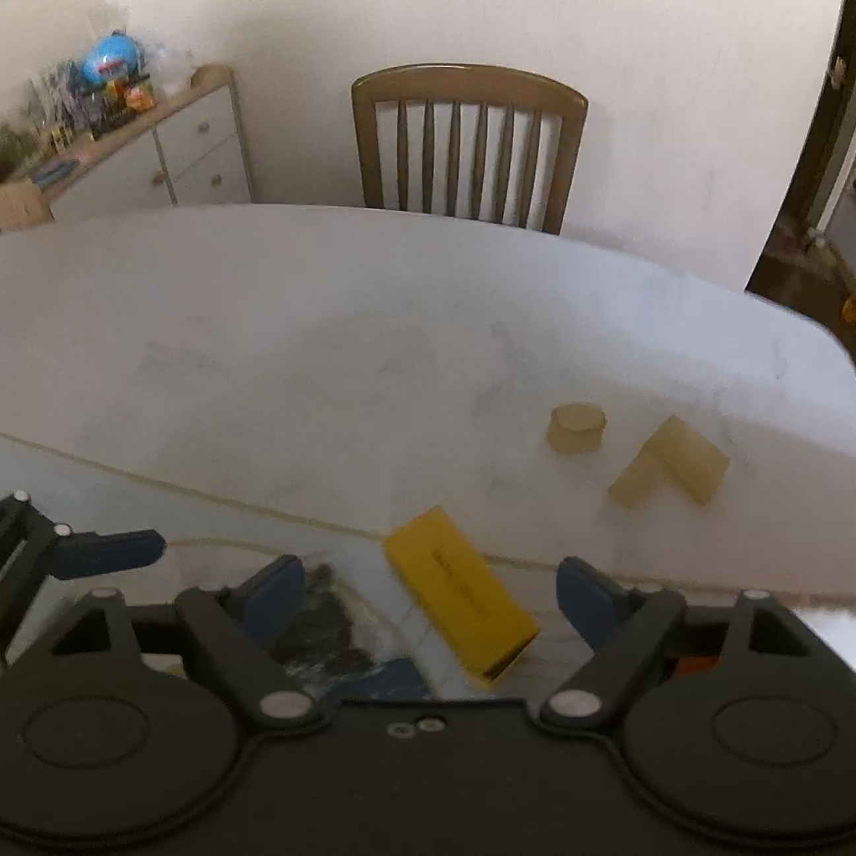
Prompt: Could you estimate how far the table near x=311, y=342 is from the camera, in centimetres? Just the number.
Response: 31.2

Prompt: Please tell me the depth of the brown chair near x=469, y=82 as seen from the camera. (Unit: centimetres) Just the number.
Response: 73.9

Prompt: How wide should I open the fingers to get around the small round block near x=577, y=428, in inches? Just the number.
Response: 1.2

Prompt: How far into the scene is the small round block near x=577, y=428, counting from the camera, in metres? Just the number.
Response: 0.256

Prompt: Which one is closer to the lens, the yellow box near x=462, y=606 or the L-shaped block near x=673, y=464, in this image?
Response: yellow box

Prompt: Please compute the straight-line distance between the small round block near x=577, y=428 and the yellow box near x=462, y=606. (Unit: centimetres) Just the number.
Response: 12.1

